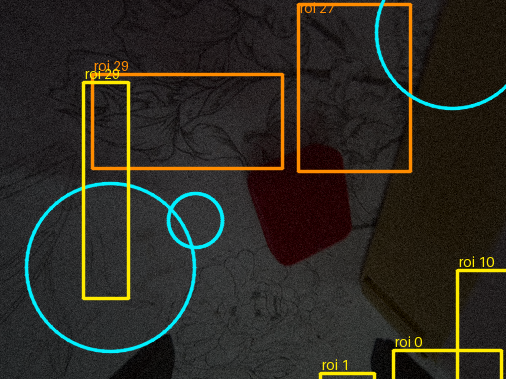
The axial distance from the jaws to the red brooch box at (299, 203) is 0.063 m.
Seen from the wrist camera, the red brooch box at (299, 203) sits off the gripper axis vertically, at 0.030 m up.
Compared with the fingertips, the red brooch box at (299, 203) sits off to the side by 0.014 m to the right.
